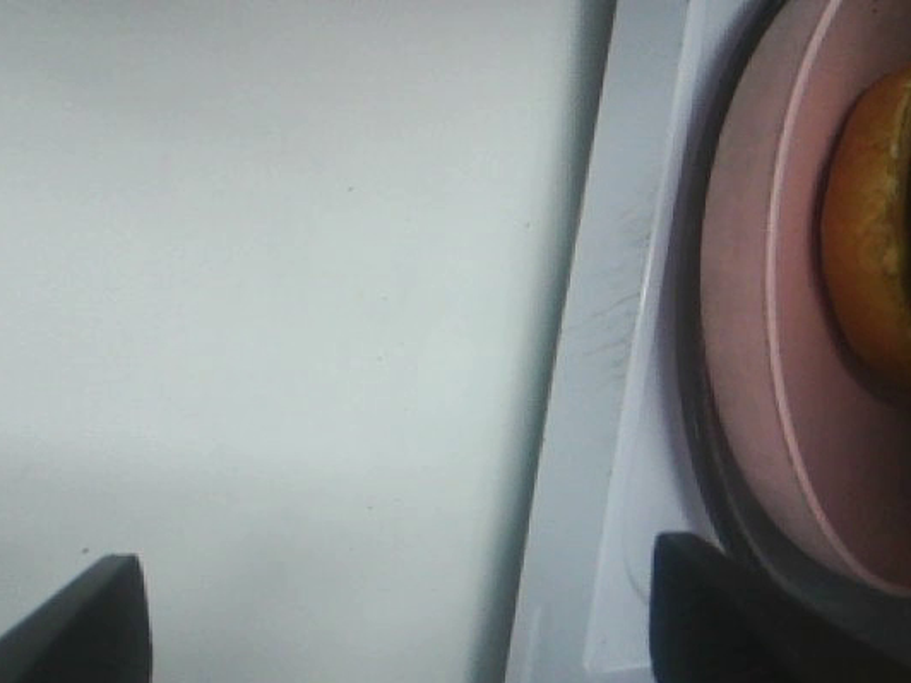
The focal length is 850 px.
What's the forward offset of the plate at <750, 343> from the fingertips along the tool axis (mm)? 110 millimeters
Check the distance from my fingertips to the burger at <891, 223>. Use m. 0.213 meters
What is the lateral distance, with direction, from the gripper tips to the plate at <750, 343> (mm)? right by 96 millimeters
